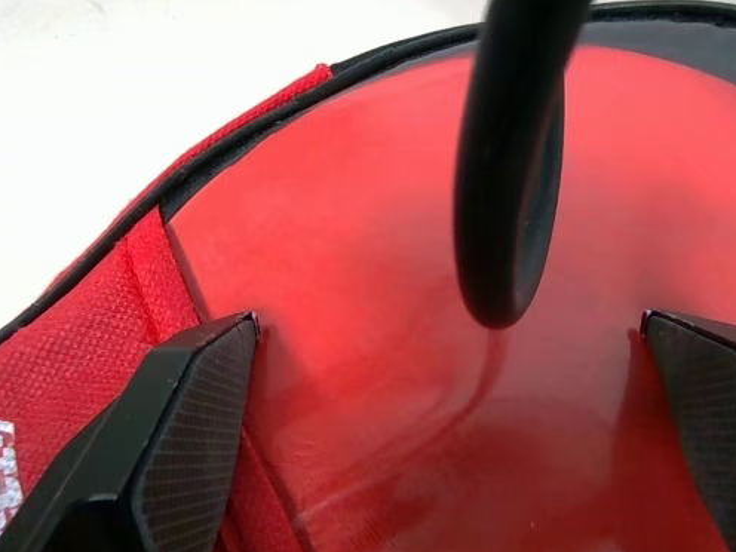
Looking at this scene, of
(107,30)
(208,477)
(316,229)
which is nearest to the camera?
(208,477)

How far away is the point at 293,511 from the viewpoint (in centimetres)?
9.0

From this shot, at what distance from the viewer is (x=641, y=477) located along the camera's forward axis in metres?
0.090

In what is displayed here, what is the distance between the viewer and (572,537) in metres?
0.087

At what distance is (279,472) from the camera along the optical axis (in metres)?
0.093

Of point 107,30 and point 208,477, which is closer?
point 208,477

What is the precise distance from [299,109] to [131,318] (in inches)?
2.37

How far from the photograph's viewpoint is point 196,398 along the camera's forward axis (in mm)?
74

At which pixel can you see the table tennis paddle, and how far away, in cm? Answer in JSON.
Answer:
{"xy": [517, 416], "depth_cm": 9.5}

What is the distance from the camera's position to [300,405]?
0.323ft

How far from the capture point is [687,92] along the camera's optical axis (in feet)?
0.379

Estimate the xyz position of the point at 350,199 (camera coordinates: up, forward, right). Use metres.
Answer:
(0.014, 0.112, -0.003)

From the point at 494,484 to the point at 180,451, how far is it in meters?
0.049

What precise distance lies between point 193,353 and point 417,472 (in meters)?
0.040

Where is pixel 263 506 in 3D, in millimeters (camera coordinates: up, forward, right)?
(-35, 89, -16)

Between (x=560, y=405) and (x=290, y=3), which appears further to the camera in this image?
(x=290, y=3)

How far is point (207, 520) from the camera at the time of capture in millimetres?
75

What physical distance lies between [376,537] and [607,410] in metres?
0.043
